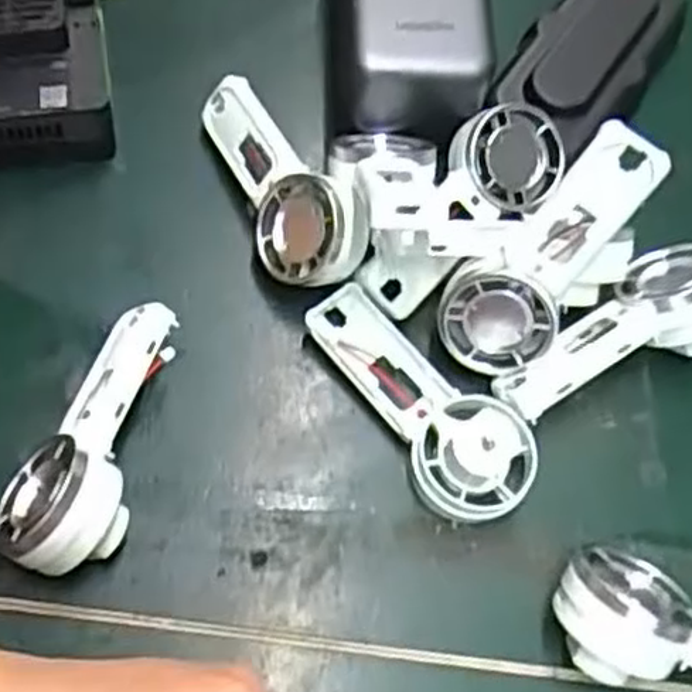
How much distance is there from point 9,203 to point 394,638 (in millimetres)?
214

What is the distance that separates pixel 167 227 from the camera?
1.207 ft

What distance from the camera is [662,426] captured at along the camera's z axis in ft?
1.136

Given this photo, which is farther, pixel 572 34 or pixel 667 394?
pixel 572 34

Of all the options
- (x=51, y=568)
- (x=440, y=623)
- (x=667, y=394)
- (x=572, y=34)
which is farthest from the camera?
(x=572, y=34)

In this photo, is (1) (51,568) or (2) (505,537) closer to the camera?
(1) (51,568)

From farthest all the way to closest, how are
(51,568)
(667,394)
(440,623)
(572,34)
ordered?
1. (572,34)
2. (667,394)
3. (440,623)
4. (51,568)

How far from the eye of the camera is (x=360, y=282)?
0.341m

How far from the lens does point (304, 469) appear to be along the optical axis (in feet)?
1.079

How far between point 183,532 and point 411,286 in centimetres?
11.7

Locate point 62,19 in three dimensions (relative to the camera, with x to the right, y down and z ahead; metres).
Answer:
(-0.105, -0.121, 0.340)

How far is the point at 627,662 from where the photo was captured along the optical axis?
291 millimetres

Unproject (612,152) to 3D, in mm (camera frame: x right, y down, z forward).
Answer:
(83, -61, 300)

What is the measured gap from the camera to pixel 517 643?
314mm

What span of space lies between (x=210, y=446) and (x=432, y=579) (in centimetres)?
8.7

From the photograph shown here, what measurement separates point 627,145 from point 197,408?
16.9 cm

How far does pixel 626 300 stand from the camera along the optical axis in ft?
1.132

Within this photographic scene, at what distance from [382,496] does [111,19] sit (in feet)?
0.697

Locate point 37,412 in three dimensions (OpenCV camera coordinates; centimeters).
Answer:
(-10.9, 2.3, 32.8)

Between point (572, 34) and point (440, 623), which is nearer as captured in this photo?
point (440, 623)

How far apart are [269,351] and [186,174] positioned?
85 mm

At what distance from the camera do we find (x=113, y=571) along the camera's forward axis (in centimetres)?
30.9

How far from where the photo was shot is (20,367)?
1.092 feet
